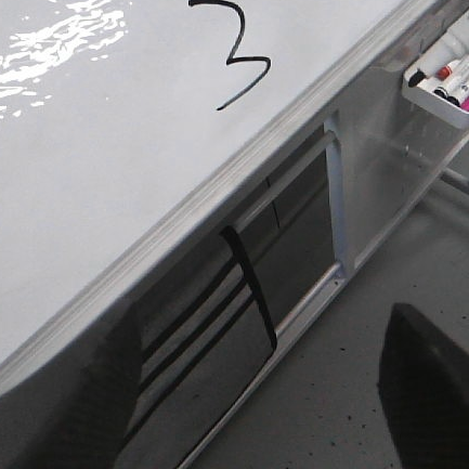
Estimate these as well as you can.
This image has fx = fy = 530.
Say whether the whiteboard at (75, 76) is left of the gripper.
yes
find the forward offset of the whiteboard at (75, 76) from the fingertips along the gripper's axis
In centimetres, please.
19.8 centimetres
